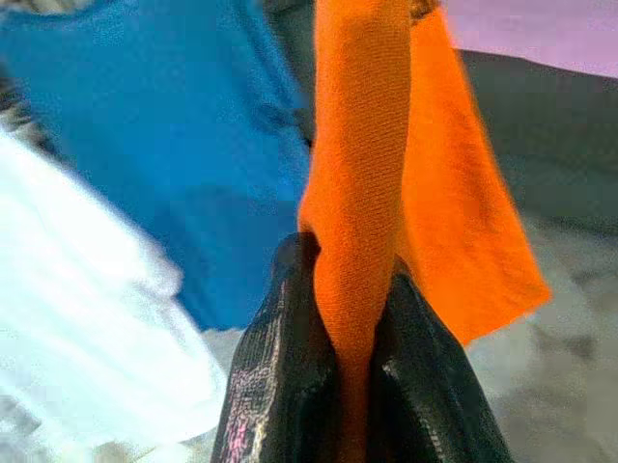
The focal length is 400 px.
**Question:** Which has more distance from the camera: the surface at 417,321 or the surface at 32,325?
**Answer:** The surface at 32,325

**Question:** Which is farther out, the surface at 59,166 or the surface at 133,258?
**Answer:** The surface at 133,258

**Question:** If I'm looking through this camera, how far away is the surface at 80,393?
**Answer:** ~26.3 inches

**Question:** Checking: how far is the surface at 311,305 from my camera right now?
**Answer:** ~2.4 inches

**Question:** Along the viewing direction, how far away is the surface at 307,266?
**Answer:** ~2.7 inches

**Question:** Distance between the surface at 80,393 and the surface at 311,305 please
**Answer:** ~30.4 inches

